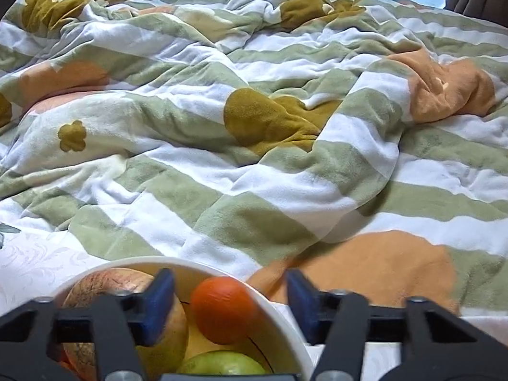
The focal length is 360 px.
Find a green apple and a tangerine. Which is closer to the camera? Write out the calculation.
Green apple: pixel (210, 363), depth ≈ 15.6 cm
Tangerine: pixel (223, 309), depth ≈ 18.3 cm
Comparison: 15.6 < 18.3
Answer: green apple
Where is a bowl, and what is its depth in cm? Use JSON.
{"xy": [274, 344], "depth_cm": 18.0}
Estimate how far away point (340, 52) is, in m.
0.690
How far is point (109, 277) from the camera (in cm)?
16.6
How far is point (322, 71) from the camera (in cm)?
67.0
